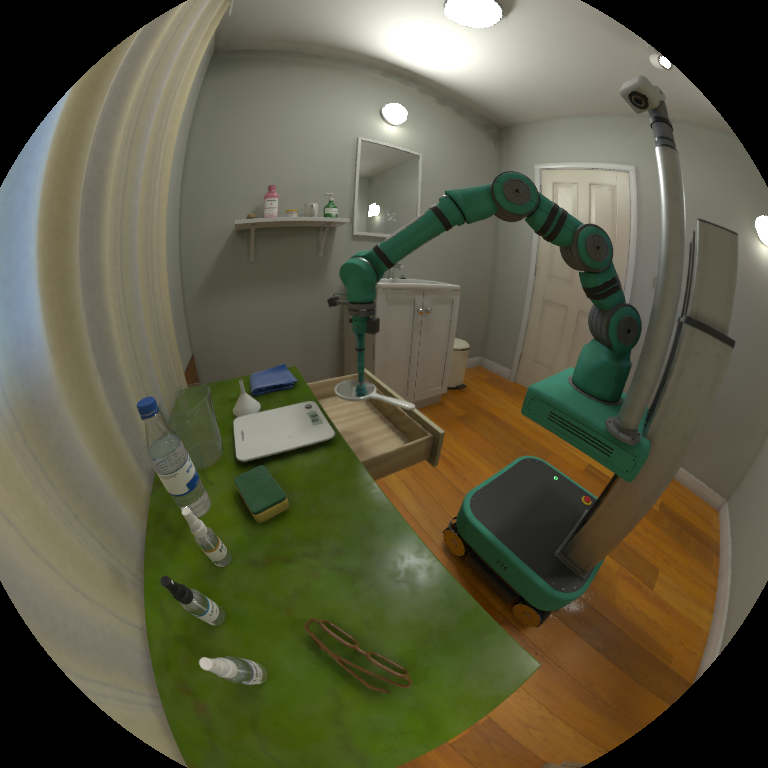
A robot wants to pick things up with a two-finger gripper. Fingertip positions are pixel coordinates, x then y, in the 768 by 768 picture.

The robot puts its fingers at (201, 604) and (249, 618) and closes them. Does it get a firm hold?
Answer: No

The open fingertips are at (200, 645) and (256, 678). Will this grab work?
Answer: Yes

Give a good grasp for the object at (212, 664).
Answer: [[198, 654], [253, 679]]

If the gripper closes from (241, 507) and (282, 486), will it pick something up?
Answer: Yes

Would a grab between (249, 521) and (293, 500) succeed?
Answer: Yes

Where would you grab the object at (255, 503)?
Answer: [[240, 506], [282, 485]]

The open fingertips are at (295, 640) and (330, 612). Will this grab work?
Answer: No

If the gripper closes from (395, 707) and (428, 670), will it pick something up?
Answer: No

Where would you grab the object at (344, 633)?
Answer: [[339, 675], [371, 640]]

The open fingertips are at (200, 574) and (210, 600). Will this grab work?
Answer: No

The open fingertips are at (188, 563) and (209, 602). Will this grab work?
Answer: No

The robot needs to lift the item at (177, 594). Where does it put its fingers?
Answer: [[173, 607], [189, 579]]

